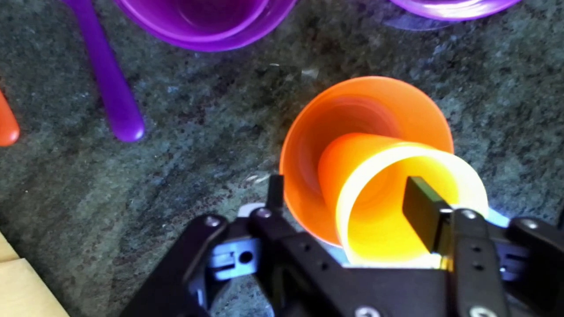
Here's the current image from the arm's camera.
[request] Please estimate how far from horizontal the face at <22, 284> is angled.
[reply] 88 degrees
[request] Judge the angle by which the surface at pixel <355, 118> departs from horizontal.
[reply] 9 degrees
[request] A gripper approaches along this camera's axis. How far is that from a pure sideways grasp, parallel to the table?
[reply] 75 degrees
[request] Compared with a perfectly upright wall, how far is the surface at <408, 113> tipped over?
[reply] 20 degrees
